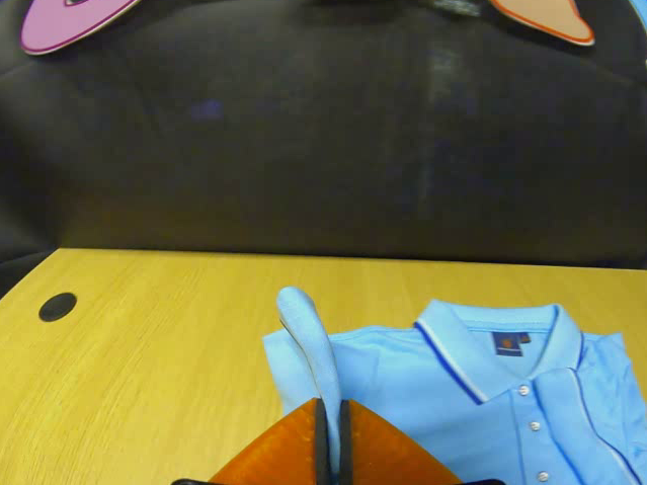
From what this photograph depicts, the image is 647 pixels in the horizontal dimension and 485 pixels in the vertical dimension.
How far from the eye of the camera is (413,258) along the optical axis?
35.8 centimetres

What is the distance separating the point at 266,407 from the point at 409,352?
0.118 m

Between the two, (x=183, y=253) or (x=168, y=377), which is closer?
(x=168, y=377)

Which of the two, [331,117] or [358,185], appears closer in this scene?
[331,117]

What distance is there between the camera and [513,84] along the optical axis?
0.768 ft

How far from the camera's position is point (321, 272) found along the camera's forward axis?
13.12 inches

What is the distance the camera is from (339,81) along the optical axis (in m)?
0.251

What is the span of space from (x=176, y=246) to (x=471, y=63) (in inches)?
15.07

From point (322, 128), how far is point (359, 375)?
236 mm

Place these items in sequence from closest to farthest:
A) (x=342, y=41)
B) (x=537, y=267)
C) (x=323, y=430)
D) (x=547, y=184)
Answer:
(x=323, y=430), (x=342, y=41), (x=547, y=184), (x=537, y=267)

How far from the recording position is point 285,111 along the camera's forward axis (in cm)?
26.9

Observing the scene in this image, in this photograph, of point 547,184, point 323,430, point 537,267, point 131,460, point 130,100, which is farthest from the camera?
point 537,267

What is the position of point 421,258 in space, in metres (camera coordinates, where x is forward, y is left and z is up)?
(0.357, -0.112, -0.020)

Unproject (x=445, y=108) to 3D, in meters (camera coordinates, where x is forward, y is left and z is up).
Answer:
(0.259, -0.108, 0.141)

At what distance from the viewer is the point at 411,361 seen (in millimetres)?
224

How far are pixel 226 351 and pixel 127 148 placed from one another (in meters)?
0.255

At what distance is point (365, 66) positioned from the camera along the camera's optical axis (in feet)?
0.793

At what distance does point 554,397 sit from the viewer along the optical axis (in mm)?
158

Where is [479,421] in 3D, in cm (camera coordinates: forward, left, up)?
(16.8, -10.5, -13.4)

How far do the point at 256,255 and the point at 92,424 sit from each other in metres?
0.262

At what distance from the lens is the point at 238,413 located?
17.7 cm

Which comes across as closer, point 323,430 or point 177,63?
point 323,430

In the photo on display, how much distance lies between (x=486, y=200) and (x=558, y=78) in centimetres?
17.8
